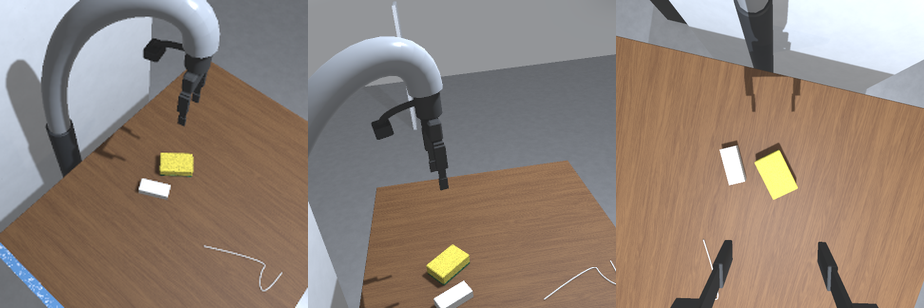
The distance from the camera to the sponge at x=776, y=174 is 0.42m.
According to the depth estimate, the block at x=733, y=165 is 0.43m from the camera.
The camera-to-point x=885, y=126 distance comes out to 0.44m.
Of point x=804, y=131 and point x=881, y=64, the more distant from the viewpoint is point x=881, y=64.
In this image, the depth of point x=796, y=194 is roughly 0.46m.
